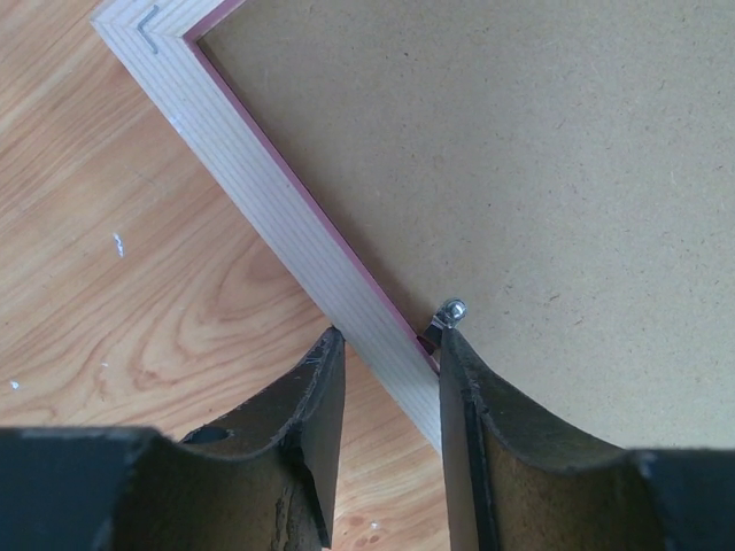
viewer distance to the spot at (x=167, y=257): 0.16 m
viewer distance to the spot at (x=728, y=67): 0.13 m
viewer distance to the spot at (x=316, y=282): 0.15 m
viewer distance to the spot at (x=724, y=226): 0.14 m
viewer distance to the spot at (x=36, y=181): 0.15 m
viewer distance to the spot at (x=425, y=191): 0.14 m
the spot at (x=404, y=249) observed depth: 0.15 m
